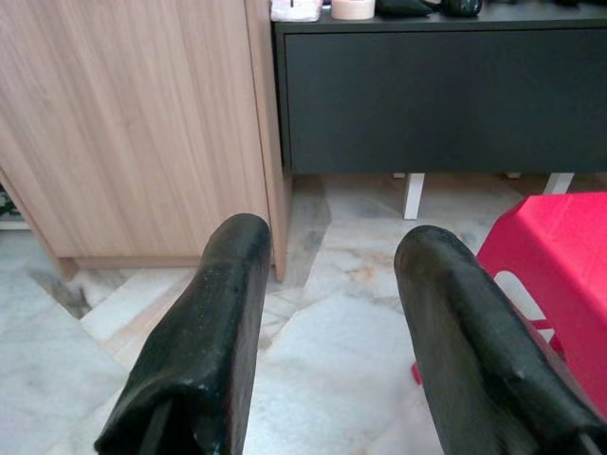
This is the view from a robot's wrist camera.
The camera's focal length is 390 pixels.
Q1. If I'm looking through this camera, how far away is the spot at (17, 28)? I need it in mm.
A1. About 609 mm.

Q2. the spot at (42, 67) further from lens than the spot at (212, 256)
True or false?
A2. True.

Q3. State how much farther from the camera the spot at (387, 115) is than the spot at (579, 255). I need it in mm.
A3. Approximately 475 mm.

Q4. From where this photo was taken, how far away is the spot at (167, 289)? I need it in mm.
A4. The camera is 962 mm from the spot at (167, 289).

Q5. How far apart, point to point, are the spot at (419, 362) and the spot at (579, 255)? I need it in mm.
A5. approx 392 mm

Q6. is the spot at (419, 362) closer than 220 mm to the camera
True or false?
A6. True.

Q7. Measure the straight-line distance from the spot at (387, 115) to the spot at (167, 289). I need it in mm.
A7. Roughly 676 mm.

